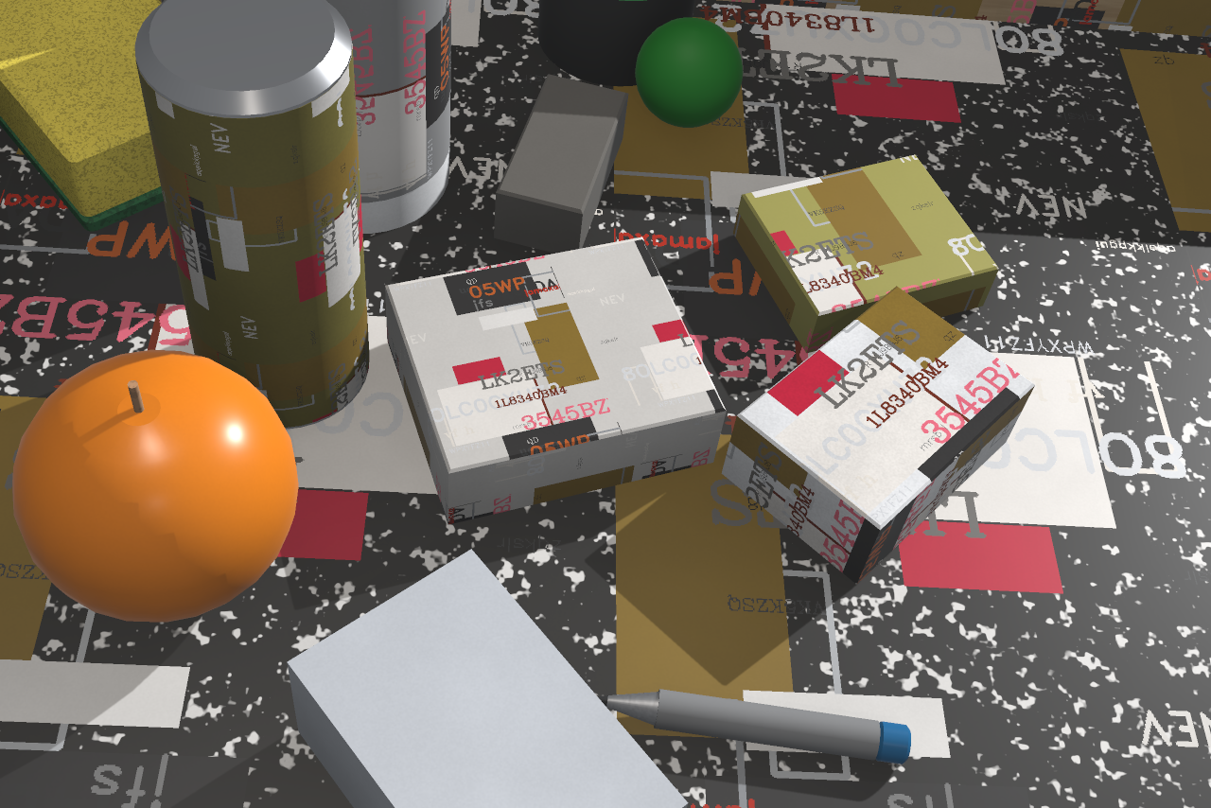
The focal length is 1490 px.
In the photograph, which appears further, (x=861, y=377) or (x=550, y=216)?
(x=550, y=216)

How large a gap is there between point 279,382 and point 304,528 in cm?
4.4

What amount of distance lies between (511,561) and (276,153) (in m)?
0.140

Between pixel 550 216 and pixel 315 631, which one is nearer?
pixel 315 631

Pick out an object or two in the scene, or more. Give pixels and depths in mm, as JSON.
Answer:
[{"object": "box", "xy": [861, 246], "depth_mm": 503}]

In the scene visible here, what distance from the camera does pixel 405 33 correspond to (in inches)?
17.88

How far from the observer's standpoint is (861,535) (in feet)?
1.405

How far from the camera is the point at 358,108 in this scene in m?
0.469

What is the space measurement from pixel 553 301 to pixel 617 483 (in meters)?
0.060

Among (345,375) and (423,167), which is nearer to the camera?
(345,375)

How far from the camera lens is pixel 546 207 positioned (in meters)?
0.499

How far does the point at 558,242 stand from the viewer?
511 mm

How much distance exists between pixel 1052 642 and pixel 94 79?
1.171 ft

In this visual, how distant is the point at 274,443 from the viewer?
39.4 centimetres

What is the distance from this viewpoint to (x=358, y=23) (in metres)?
0.443

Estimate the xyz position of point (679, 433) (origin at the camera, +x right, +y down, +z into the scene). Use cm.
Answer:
(2.2, 0.9, 44.7)

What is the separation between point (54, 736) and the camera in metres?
0.393

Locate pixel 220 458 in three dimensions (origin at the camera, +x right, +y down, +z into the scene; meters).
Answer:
(-0.097, 0.014, 0.377)
